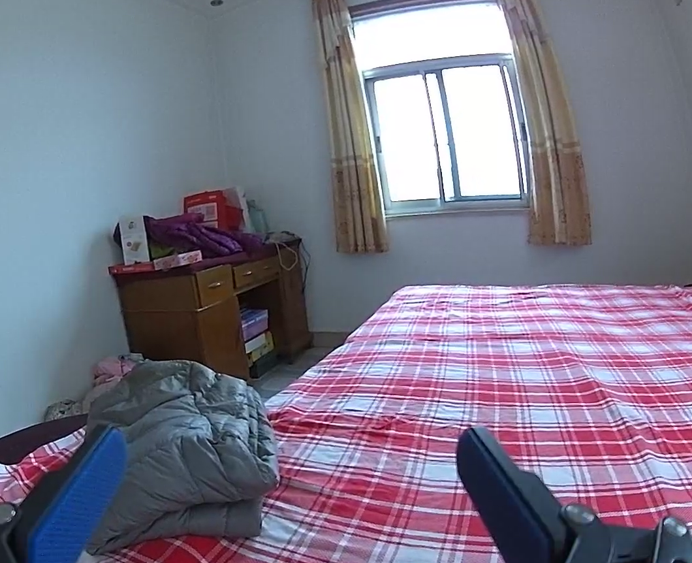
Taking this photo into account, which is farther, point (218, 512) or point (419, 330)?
point (419, 330)

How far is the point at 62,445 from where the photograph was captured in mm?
526

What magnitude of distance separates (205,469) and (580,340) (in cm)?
89.4

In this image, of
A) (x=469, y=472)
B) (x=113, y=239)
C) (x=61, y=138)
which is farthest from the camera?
(x=113, y=239)

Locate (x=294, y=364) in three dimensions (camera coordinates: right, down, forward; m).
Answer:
(-0.317, 0.520, 2.452)

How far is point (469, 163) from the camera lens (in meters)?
2.357

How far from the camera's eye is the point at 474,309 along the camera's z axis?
49.78 inches

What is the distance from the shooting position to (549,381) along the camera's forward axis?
27.34 inches

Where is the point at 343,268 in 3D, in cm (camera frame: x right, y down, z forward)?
(-1.5, -8.4, 265.5)

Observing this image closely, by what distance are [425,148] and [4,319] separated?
2.491 metres

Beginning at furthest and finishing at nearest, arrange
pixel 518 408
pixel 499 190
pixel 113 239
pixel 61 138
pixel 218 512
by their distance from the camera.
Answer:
pixel 499 190
pixel 113 239
pixel 61 138
pixel 518 408
pixel 218 512

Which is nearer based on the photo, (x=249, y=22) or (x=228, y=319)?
(x=228, y=319)

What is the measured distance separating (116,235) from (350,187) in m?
1.402

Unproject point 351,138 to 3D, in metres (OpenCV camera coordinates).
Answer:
(0.053, -0.887, 2.387)

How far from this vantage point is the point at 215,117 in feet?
8.684

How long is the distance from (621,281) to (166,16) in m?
3.386

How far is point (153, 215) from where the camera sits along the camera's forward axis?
212.8cm

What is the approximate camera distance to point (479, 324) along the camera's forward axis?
109.7cm

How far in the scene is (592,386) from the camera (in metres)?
0.640

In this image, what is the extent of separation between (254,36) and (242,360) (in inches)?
90.46

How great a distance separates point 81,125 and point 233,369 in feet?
5.002

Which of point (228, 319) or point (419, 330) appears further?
point (228, 319)

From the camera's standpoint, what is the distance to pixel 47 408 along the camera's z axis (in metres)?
1.400
